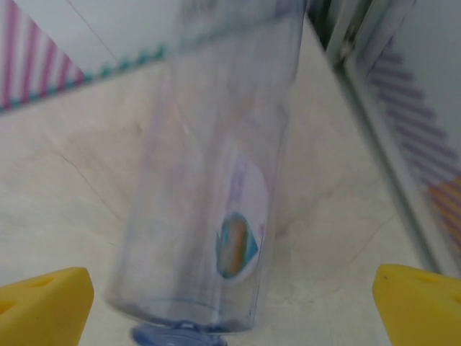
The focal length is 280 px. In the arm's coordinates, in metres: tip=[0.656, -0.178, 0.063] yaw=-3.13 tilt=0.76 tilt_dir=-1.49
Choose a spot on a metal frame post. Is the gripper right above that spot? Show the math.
Metal frame post: pixel (360, 65)
Where the gripper would land: (236, 275)
Error right in the image ~ 0.081 m
Error up in the image ~ 0.127 m
Image right, in the arm's axes = (cos(yaw), sin(yaw)) = (cos(-3.13), sin(-3.13)) = (-1.000, -0.012)
Image up, in the arm's axes = (-sin(yaw), cos(yaw)) = (0.012, -1.000)
Move = error right * image right + error up * image up = 0.081 * (-1.000, -0.012) + 0.127 * (0.012, -1.000) = (-0.079, -0.128) m
Goal = tip + move = (0.656, -0.178) + (-0.079, -0.128) = (0.577, -0.306) m
Length of the move = sqrt((-0.079)**2 + (-0.128)**2) = 0.150 m
Lined up (within 0.02 m)? 0.150 >= 0.02, so no
